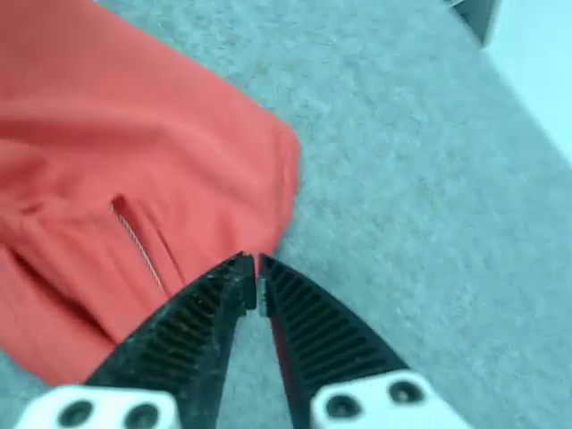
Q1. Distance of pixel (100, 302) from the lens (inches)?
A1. ~8.1 in

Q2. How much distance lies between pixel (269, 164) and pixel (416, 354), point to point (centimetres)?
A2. ~19.7 cm

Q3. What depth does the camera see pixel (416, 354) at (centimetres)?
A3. ~33.0 cm

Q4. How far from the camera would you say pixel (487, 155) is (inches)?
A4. ~15.9 in

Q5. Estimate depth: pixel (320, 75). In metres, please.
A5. ~0.311 m

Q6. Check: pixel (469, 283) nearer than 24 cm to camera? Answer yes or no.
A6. no

